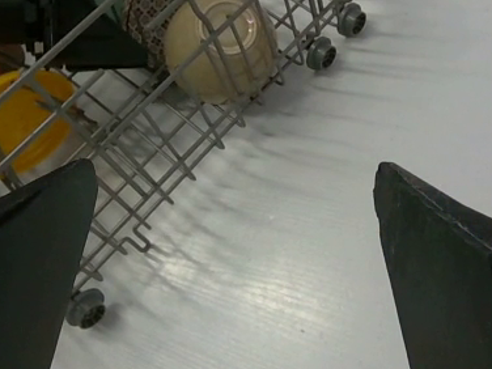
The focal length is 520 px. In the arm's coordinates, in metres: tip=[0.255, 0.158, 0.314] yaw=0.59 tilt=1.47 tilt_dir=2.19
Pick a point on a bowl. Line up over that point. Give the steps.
Bowl: pixel (229, 76)
Going straight down, the gripper lands at: (357, 348)
Error right in the image ≈ -0.079 m
Error up in the image ≈ 0.212 m
Image right, in the arm's axes = (cos(yaw), sin(yaw)) = (cos(0.59), sin(0.59)) = (0.831, 0.556)
Image up, in the arm's axes = (-sin(yaw), cos(yaw)) = (-0.556, 0.831)
Move = error right × image right + error up × image up = -0.079 × (0.831, 0.556) + 0.212 × (-0.556, 0.831) = (-0.184, 0.132) m
Target = tip + move = (0.255, 0.158) + (-0.184, 0.132) = (0.071, 0.290) m
Distance to move = √((-0.184)² + 0.132²) = 0.226 m
Already lined up (within 0.02 m)? 0.226 ≥ 0.02, so no
